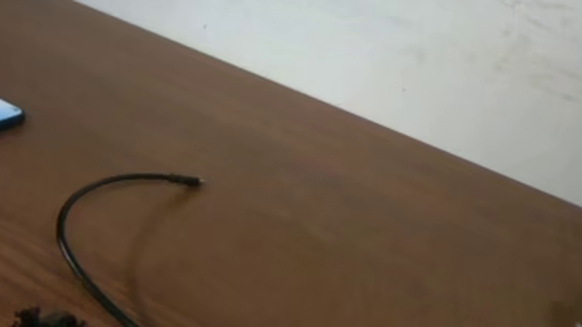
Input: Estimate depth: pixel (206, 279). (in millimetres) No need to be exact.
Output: 353
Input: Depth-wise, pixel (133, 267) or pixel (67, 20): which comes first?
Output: pixel (133, 267)
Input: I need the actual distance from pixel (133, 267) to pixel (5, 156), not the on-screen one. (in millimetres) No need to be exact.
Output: 150
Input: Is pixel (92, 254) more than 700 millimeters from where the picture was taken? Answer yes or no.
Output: No
